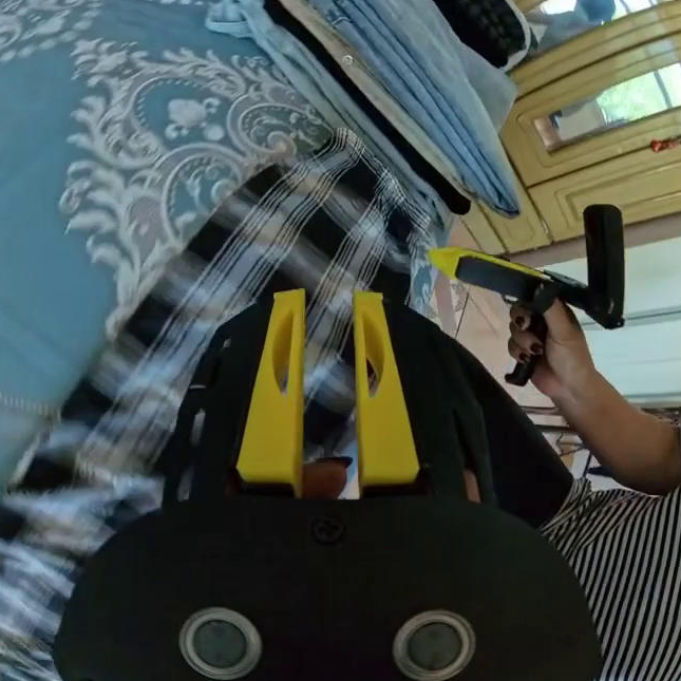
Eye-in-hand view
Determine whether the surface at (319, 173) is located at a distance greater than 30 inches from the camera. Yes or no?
no
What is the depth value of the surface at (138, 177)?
Maybe 0.207 meters.
